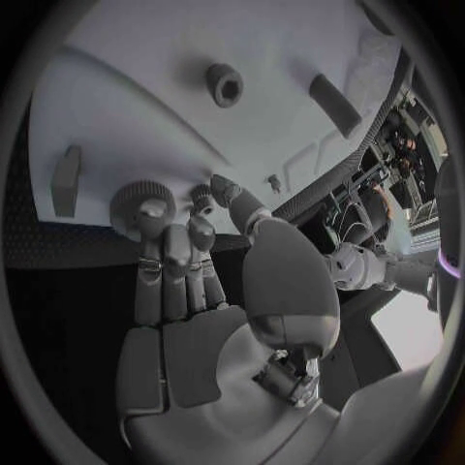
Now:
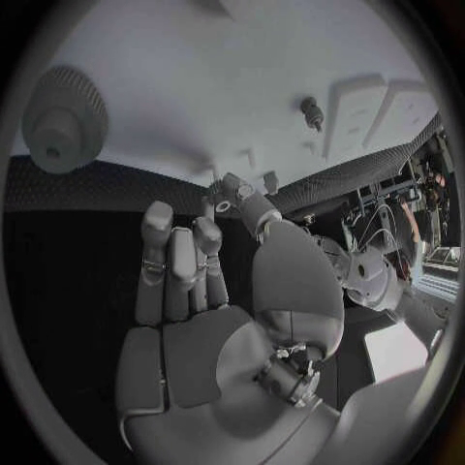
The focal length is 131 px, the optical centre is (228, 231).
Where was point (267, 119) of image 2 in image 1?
[251, 190]
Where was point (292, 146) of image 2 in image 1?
[266, 195]
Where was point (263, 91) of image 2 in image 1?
[249, 180]
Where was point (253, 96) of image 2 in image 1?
[244, 184]
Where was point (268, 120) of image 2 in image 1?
[252, 190]
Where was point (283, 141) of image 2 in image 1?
[261, 195]
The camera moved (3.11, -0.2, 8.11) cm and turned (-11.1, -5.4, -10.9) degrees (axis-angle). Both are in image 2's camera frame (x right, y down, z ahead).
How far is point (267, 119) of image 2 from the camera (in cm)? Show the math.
In image 1: (251, 190)
Lens distortion: too large to triangulate
Depth by eye ≈ 8.7 cm
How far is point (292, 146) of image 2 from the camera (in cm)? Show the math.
In image 1: (266, 195)
Lens distortion: too large to triangulate
Depth by eye ≈ 12.5 cm
